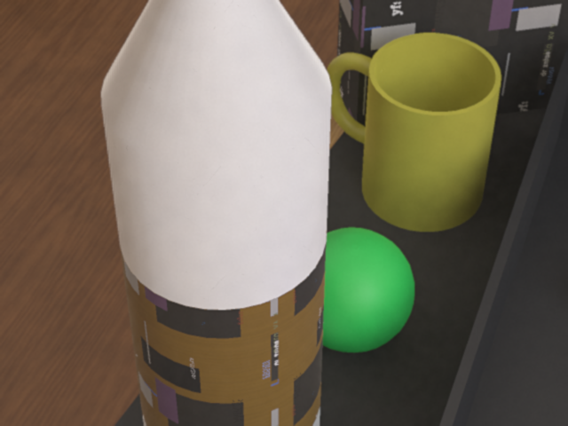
At what distance from the camera does the ball @ column 364, row 290 appear in meters?
=> 0.64 meters
More than 1 meter between the camera and the surface at column 131, row 18?
=> Yes
Please tell me the depth of the mug @ column 421, row 146 as seen from the camera. Report lengths in meters.
=> 0.70 meters
